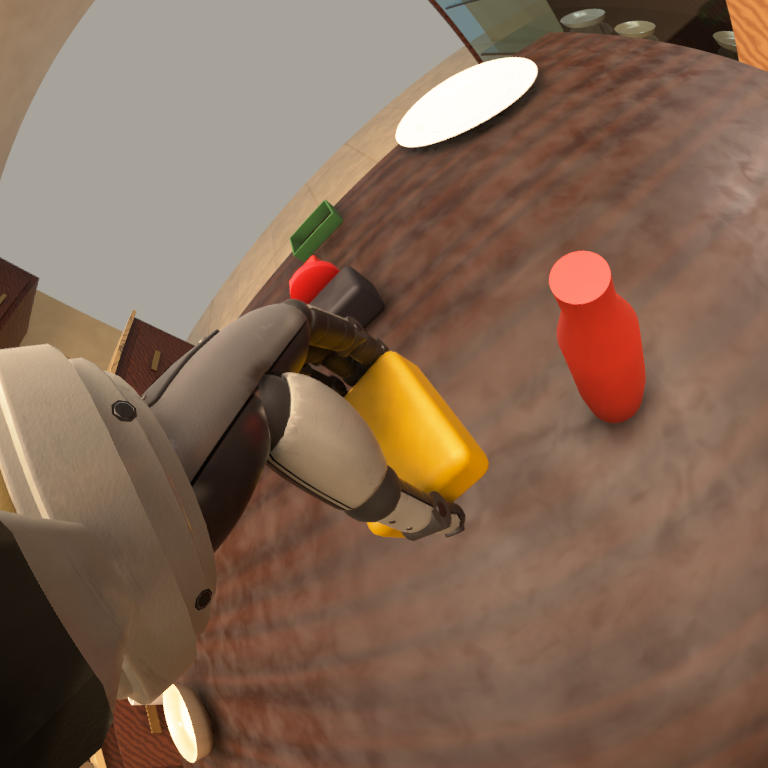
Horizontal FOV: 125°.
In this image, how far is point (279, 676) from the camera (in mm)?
286

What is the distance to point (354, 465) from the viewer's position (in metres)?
0.083

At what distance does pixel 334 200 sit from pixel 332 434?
2.915m

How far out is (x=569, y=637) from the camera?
15.8 cm

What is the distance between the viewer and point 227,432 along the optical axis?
6.0 centimetres

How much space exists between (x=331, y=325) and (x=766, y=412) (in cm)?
25.4

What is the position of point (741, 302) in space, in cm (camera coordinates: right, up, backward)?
(24.3, 5.6, -14.7)

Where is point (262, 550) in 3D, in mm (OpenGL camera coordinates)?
(-147, -201, -377)

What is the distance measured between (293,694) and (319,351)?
37.0 centimetres

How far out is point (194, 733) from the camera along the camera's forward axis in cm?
26.8

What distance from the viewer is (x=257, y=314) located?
0.095 m

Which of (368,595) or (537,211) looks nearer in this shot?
(368,595)

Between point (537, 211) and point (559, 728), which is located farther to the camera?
point (537, 211)

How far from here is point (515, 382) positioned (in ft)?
0.828

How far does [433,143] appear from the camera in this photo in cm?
42.6

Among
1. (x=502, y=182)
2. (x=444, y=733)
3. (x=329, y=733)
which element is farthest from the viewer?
(x=502, y=182)

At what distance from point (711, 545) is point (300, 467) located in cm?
22.4

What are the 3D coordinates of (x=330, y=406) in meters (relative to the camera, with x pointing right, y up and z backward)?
(-0.012, -0.005, -0.081)

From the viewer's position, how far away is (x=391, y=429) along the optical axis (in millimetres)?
139

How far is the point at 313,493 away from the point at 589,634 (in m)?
0.201

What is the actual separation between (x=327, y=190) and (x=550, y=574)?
322.1cm

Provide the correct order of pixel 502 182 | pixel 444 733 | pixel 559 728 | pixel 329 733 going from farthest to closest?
pixel 502 182 → pixel 329 733 → pixel 444 733 → pixel 559 728

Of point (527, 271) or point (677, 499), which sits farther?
point (527, 271)
